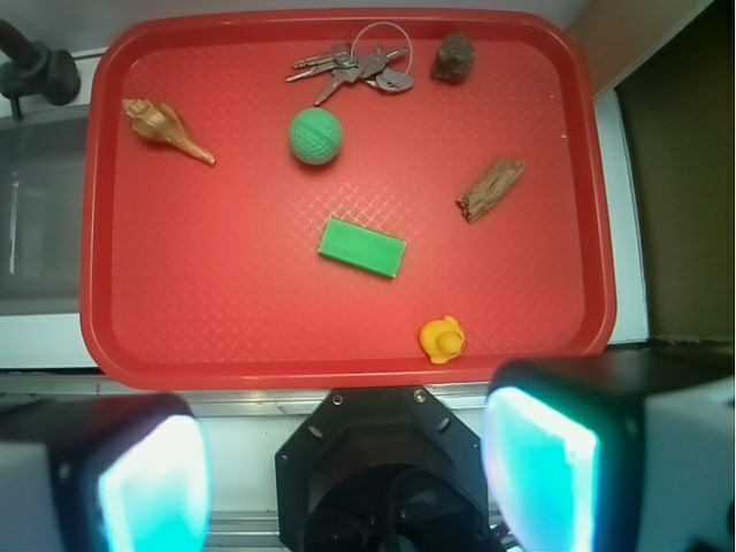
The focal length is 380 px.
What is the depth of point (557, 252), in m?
0.297
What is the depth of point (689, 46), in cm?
23.3
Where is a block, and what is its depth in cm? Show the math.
Pixel: (362, 246)
Edges: (322, 234), (402, 261)
Apparent span = sqrt((402 - 322)^2 + (261 - 234)^2) = 84 px
Real span: about 6.2 cm
Depth = focal length * real span / apparent span = 380 * 6.2 / 84 = 28.0 cm
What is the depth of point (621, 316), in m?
0.299
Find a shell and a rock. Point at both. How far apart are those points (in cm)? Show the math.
Shell: at (167, 127), depth: about 27.9 cm
Rock: at (454, 56), depth: about 27.8 cm
Gap across the image: about 22.3 cm
Depth gap = 27.9 - 27.8 = 0.1 cm
Distance = sqrt(gap across the image^2 + depth gap^2) = sqrt(22.3^2 + 0.1^2) = 22.3 cm
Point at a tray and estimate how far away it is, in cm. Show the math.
Pixel: (230, 334)
Edges: (83, 203), (604, 195)
Apparent span = sqrt((604 - 83)^2 + (203 - 195)^2) = 521 px
Real span: about 40.6 cm
Depth = focal length * real span / apparent span = 380 * 40.6 / 521 = 29.6 cm
